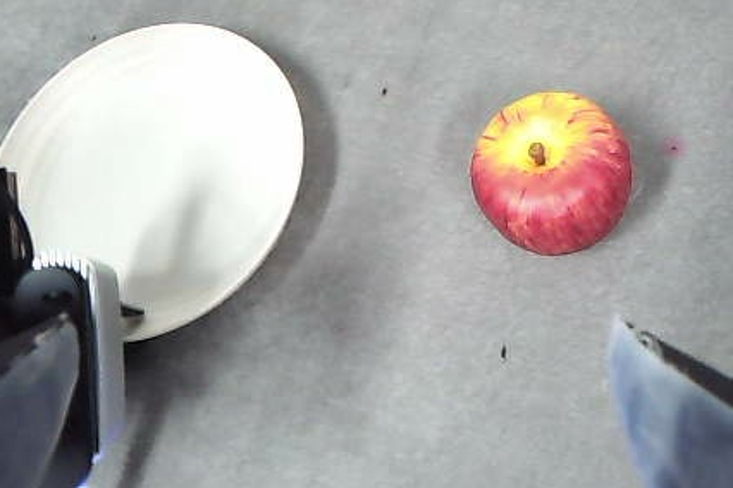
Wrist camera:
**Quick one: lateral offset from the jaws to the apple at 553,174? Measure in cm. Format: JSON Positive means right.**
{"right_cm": 8.3}

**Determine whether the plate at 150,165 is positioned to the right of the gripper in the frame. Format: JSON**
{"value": false}

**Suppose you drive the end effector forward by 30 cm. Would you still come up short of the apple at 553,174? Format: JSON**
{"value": false}

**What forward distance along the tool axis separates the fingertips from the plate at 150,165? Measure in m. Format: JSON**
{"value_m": 0.332}

